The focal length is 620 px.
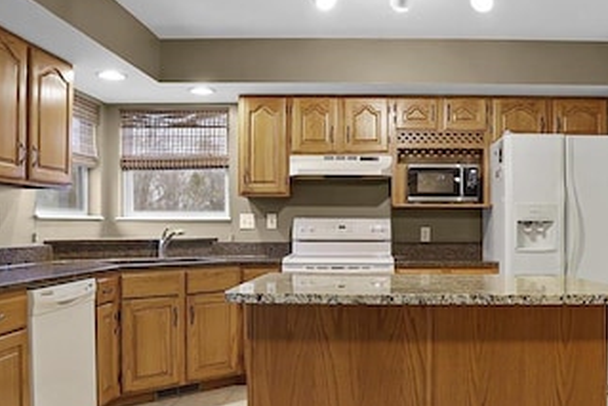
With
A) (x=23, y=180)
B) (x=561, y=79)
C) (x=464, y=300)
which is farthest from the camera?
(x=561, y=79)

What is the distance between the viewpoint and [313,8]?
3837 mm

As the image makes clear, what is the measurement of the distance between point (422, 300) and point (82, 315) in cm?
209

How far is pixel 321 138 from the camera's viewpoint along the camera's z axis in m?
4.73

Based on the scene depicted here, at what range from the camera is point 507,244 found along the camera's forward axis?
13.3 ft

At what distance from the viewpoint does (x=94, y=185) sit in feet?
17.0

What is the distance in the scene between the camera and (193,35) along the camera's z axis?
14.8 feet

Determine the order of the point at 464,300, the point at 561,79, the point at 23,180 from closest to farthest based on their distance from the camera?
1. the point at 464,300
2. the point at 23,180
3. the point at 561,79

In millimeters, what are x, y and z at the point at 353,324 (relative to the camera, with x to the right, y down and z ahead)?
(195, 469, 2366)

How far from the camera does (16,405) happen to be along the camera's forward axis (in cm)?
285

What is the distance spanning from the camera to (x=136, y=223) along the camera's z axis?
17.1 ft

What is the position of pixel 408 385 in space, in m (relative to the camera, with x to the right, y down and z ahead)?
(0.41, 0.70, 2.33)

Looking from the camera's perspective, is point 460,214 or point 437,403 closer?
point 437,403

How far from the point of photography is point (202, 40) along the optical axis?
4.57 meters

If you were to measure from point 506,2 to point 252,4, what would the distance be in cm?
150

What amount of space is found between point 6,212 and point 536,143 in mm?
3347

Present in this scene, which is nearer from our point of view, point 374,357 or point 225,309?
point 374,357

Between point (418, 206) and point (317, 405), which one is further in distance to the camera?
point (418, 206)

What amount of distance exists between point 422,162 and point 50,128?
2.50 meters

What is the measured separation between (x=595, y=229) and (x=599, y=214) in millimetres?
106

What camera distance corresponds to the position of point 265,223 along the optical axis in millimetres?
5104

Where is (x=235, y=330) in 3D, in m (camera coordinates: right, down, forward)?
(-0.47, 0.90, 4.44)

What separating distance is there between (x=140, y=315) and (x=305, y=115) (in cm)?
186
